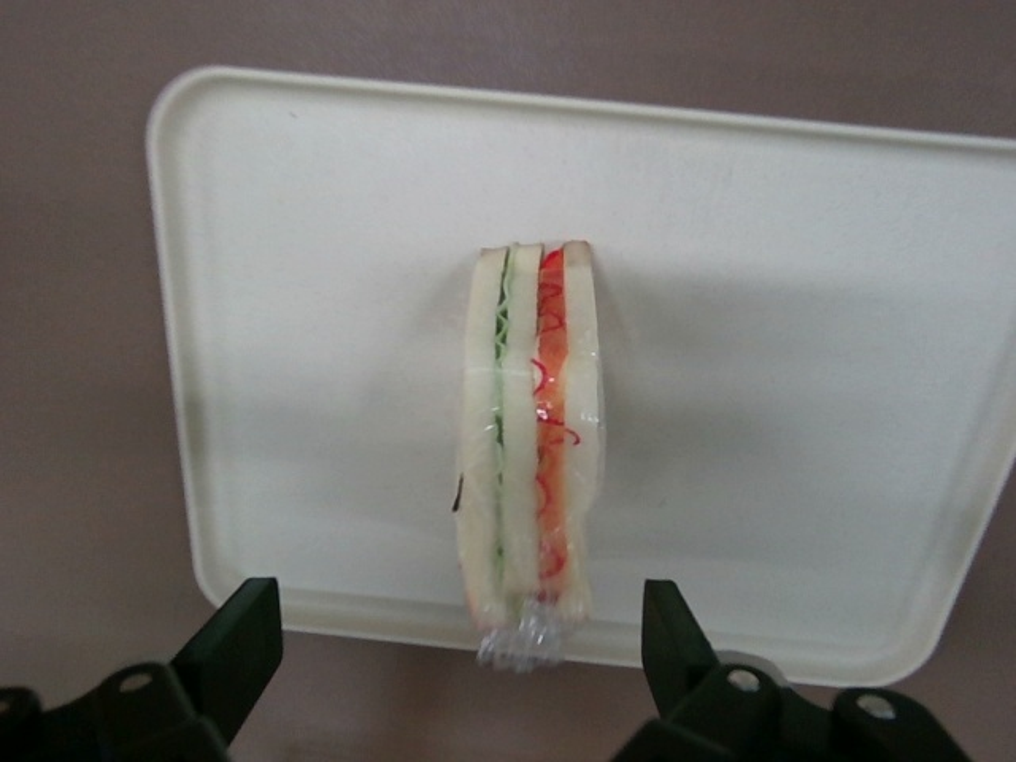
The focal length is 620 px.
Measure the width of the sandwich near [529, 438] from the image. [cm] Just the number. 5.0
What is the longest dimension of the sandwich near [529, 438]? [cm] Just the number. 16.0
whats closer to the camera the sandwich near [529, 438] or the tray near [316, 238] sandwich
